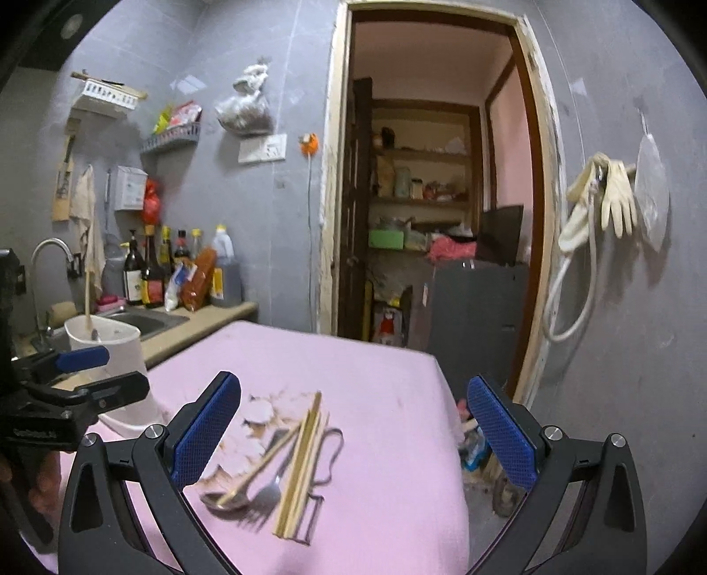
- point (358, 145) depth: 1.49 metres
- point (365, 368)/point (360, 63) closer to camera: point (365, 368)
- distance camera to point (538, 264): 0.75 metres
- depth of point (387, 184): 1.94 metres
- point (237, 368) depth estimate: 0.43 metres
- point (298, 405) distance to camera: 0.35 metres
